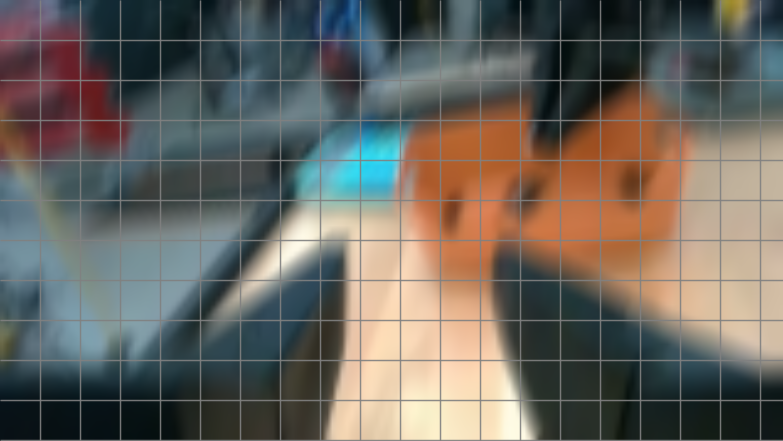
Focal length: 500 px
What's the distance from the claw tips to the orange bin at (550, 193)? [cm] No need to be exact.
36 cm
